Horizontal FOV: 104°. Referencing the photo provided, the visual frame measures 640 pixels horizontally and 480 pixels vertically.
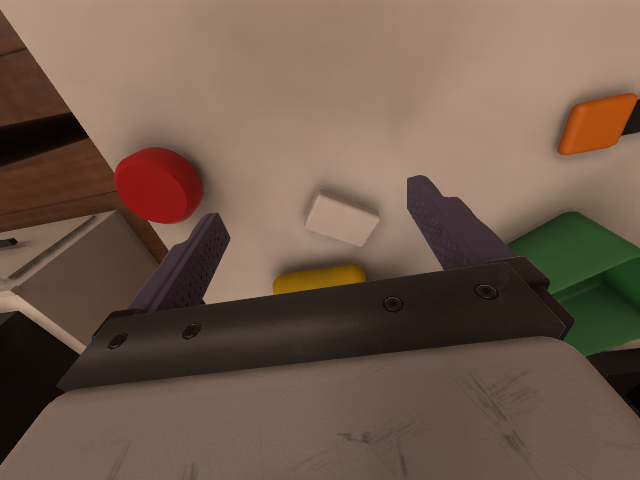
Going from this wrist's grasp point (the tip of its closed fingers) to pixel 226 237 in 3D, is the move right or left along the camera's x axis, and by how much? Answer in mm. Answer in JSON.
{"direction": "left", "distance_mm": 53}

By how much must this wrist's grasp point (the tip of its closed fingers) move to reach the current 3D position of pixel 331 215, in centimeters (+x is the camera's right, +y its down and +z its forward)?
(1.3, -0.1, 4.6)

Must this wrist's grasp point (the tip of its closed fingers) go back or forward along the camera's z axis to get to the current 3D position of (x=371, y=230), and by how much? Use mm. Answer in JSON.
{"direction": "forward", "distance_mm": 55}

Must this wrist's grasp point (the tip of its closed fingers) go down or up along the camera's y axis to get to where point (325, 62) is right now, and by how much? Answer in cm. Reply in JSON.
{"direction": "up", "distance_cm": 8.8}

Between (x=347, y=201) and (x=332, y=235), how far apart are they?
0.100 feet

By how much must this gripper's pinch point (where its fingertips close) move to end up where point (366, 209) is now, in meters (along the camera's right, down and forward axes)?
(0.041, -0.006, 0.050)

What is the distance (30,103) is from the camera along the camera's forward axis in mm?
819

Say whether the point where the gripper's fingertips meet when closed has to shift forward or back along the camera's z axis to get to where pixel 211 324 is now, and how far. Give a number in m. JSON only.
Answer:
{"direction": "back", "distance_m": 0.087}

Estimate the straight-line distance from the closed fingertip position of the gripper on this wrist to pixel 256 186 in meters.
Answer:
0.07

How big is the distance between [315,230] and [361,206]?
0.136ft

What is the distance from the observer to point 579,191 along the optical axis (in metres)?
0.20

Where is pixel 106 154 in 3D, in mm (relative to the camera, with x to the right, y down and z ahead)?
(-153, -61, 182)

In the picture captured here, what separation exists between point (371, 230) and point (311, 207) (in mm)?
52

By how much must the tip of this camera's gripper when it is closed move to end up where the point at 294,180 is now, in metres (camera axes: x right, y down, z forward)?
(-0.015, -0.028, 0.043)

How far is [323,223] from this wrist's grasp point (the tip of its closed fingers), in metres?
0.05

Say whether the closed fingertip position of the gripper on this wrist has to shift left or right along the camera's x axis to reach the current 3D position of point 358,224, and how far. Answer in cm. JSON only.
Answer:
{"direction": "right", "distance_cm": 3.5}

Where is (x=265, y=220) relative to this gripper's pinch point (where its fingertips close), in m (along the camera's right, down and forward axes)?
(-0.042, 0.001, 0.064)

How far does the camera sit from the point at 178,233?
0.22 meters

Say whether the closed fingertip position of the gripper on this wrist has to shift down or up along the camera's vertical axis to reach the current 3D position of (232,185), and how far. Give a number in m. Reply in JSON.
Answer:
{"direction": "up", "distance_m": 0.024}

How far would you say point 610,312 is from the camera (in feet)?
0.79
